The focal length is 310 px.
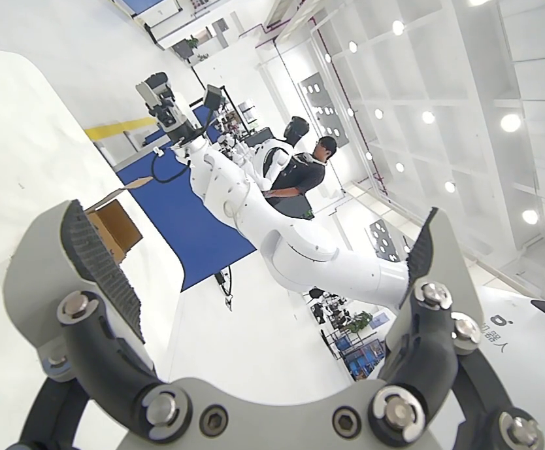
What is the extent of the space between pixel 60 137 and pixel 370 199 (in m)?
6.186

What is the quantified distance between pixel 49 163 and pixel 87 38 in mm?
3540

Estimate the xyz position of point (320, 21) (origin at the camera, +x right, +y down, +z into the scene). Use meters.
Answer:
(0.960, -4.053, 5.902)

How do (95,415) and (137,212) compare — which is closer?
(95,415)

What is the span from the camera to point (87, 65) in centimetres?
281.9

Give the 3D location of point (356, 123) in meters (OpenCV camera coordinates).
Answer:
(1.757, -2.118, 6.362)

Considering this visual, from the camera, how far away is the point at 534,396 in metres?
0.321

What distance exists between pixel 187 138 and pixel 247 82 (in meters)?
5.876

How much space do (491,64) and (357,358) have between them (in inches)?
197.50

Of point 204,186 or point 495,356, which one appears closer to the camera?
point 495,356

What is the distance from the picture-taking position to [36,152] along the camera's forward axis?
1.660 feet

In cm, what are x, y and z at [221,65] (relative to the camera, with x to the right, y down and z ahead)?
(-98.8, -305.6, 580.5)

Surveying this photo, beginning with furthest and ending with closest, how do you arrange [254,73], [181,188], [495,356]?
[254,73] > [181,188] > [495,356]

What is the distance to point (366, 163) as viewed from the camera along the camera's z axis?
6505 millimetres

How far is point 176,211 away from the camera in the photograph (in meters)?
1.335

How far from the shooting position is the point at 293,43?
19.341ft

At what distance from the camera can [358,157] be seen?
6.497 meters

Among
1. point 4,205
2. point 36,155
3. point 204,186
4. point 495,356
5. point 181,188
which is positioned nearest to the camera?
point 495,356

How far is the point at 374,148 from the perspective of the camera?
645.8 cm

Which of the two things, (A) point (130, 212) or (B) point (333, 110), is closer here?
(A) point (130, 212)

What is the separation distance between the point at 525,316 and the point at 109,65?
4130mm

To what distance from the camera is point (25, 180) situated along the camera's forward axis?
1.486 feet

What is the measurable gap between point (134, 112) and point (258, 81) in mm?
3230
